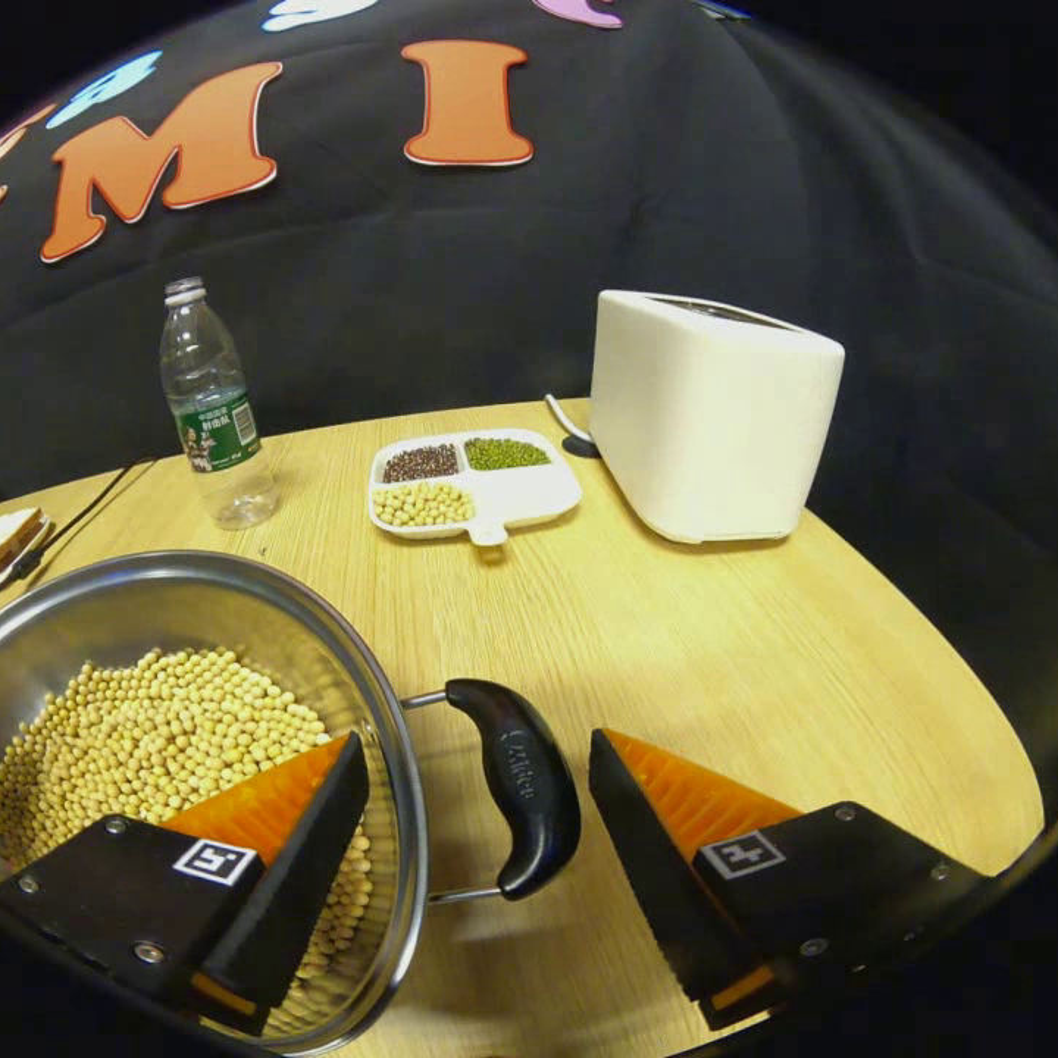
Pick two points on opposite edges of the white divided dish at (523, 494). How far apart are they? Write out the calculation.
True span ≈ 15.4 cm
Edges: (368, 487), (581, 487)
Span in the image = 581 - 368 = 213 px
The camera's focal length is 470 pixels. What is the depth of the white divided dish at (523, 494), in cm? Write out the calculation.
Distance from the camera = focal length × true span / span in the image = 470 × 15.4 / 213 = 34.0 cm
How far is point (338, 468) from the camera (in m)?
0.414
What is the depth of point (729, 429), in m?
0.220
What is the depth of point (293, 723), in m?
0.175
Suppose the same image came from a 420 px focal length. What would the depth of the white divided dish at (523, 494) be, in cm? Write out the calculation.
Distance from the camera = focal length × true span / span in the image = 420 × 15.4 / 213 = 30.4 cm
